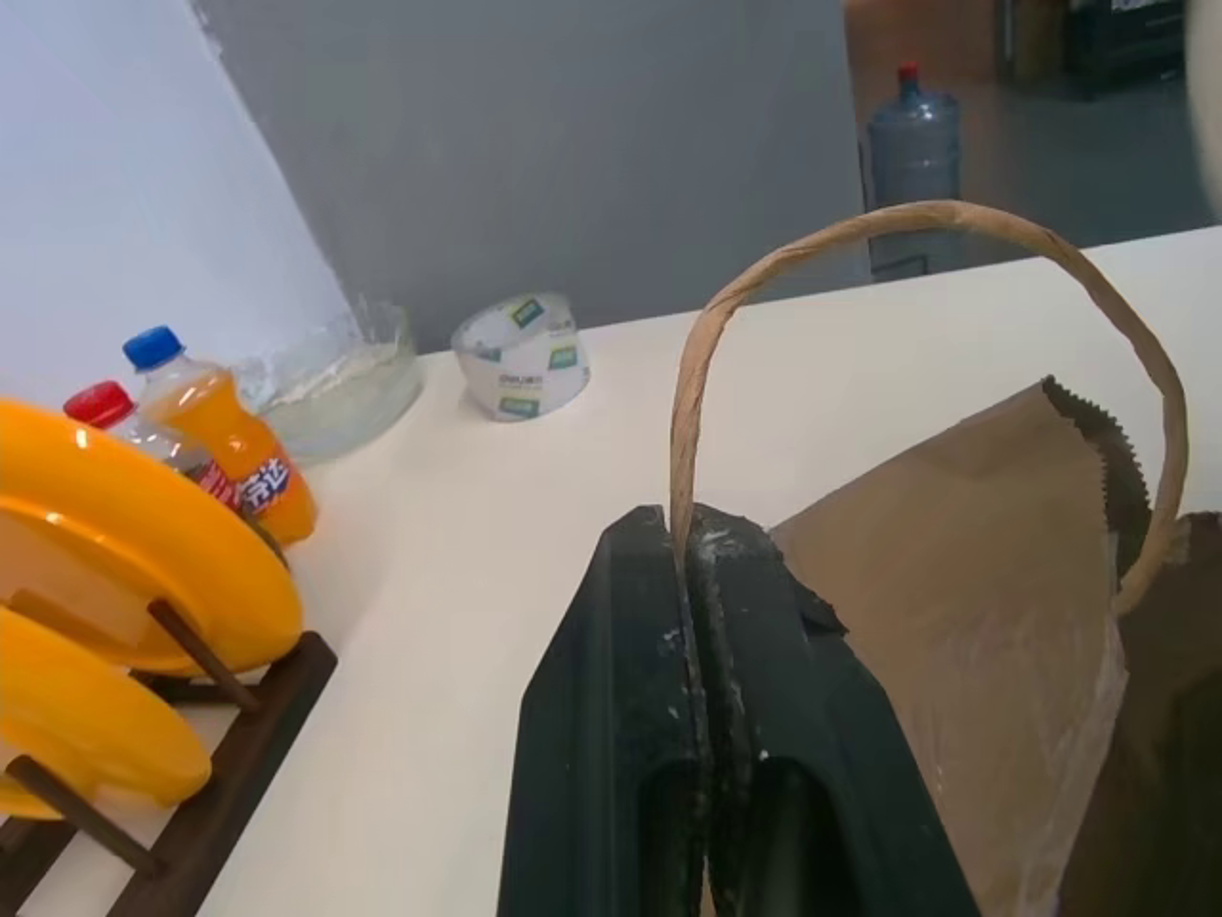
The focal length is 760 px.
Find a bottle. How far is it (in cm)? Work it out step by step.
Position in the image: (188, 396)
Edge pixels: (129, 339), (315, 515)
Size in pixels = sqrt((315 - 129)^2 + (515 - 339)^2) = 256 px
Physical size: about 15.4 cm
Distance from the camera = focal length * physical size / size in pixels = 760 * 15.4 / 256 = 45.7 cm
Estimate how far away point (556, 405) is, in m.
0.54
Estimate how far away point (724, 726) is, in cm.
6.1
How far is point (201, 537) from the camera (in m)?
0.30
